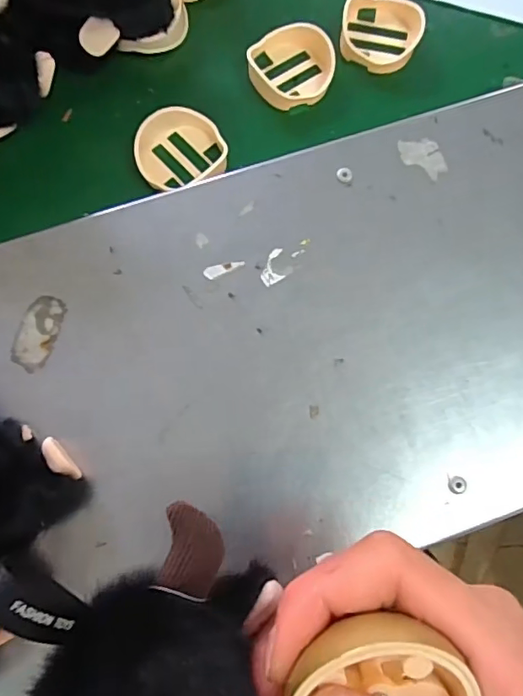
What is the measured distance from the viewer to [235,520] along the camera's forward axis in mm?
279

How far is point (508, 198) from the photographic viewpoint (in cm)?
32.0

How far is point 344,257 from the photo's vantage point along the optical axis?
0.311m

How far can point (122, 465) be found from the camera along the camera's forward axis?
0.280 metres

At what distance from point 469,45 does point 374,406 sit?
0.927 feet

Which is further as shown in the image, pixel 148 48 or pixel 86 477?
pixel 148 48

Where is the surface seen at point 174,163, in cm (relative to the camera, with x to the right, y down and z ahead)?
(-5.8, -12.2, 34.9)

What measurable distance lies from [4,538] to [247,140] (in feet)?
0.917

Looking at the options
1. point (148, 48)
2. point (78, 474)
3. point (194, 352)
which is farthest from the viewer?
point (148, 48)

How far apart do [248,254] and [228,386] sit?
0.079m

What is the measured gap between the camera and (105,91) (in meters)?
0.361

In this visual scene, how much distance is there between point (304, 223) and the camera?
31.7 cm

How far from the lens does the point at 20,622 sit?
12.4cm

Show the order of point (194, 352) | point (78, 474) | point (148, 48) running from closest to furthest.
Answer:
point (78, 474) < point (194, 352) < point (148, 48)

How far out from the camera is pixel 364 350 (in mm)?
298

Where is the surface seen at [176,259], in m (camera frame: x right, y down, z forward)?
(-0.050, -0.052, 0.310)

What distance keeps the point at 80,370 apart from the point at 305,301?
13.2cm

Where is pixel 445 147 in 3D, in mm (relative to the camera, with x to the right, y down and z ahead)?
(115, -125, 328)

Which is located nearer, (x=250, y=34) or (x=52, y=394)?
(x=52, y=394)

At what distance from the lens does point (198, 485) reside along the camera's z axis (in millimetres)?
283

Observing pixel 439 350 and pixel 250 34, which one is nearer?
pixel 439 350

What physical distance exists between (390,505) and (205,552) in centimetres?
15.4
